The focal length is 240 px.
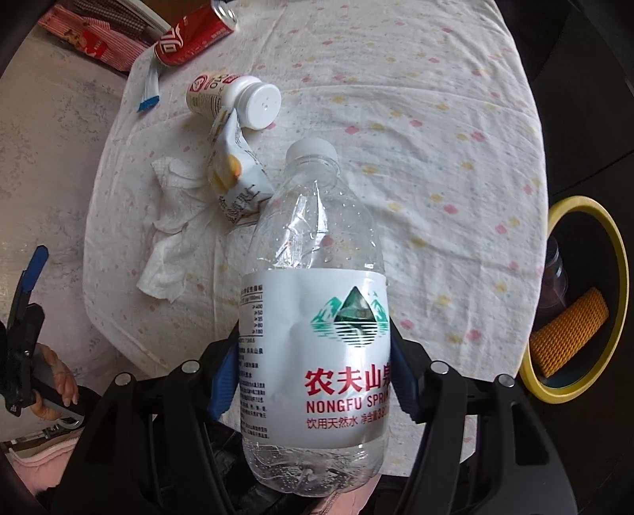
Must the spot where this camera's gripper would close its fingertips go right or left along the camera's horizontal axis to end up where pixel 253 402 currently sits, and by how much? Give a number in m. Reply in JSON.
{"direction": "left", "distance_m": 0.023}

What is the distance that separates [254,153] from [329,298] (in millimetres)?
155

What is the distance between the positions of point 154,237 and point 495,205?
286 millimetres

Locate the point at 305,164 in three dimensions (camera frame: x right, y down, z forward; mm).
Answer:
(-4, -50, 121)

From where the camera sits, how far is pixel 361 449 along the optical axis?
0.231 feet

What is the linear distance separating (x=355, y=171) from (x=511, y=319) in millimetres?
156

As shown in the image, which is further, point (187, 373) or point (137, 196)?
point (137, 196)

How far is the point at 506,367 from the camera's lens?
0.125 meters

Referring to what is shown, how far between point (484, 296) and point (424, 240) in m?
0.059

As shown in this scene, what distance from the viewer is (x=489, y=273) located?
133 mm

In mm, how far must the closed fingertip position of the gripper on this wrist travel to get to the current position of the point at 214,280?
107

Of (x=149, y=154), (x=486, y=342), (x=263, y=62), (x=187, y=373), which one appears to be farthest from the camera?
(x=149, y=154)

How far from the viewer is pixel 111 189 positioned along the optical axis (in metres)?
0.258

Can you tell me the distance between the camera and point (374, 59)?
157 mm

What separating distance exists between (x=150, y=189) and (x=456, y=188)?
29.7 cm

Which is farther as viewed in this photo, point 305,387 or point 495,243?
point 495,243

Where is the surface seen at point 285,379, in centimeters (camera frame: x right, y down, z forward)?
(-0.9, 4.0, 7.4)

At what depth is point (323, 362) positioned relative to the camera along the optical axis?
74 millimetres

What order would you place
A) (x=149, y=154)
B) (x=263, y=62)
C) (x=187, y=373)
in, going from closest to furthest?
(x=187, y=373) → (x=263, y=62) → (x=149, y=154)

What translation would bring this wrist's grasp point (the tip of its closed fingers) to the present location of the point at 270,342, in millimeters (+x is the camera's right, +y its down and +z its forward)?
(-16, -8, -51)

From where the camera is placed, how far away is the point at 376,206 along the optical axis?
0.156 metres

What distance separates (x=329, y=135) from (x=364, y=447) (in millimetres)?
191

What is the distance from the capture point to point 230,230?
18.8cm

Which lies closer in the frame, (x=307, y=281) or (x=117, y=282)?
(x=307, y=281)

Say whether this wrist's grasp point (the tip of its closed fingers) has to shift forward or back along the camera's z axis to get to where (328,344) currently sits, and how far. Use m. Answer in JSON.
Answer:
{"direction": "back", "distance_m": 0.054}

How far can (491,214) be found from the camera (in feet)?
0.437

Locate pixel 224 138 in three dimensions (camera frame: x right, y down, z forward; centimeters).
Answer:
(-6.3, -8.5, 14.9)
